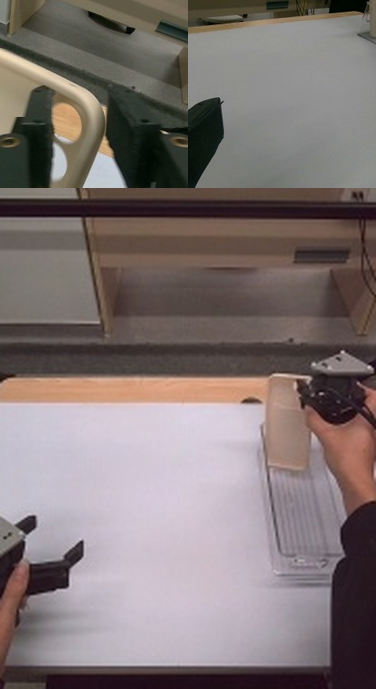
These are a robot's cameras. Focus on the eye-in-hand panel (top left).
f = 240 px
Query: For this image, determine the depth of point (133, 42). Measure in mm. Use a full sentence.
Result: The depth of point (133, 42) is 1879 millimeters.
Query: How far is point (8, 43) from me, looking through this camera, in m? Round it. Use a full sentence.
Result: The camera is separated from point (8, 43) by 1.41 meters.
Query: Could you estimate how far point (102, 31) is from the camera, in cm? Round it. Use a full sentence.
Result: Point (102, 31) appears at a camera distance of 185 centimeters.
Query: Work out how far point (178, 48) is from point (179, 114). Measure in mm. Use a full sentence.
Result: The real-world distance between point (178, 48) and point (179, 114) is approximately 792 millimeters.
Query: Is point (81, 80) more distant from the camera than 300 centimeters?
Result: no
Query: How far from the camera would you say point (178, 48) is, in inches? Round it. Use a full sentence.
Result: Point (178, 48) is at a depth of 80 inches.
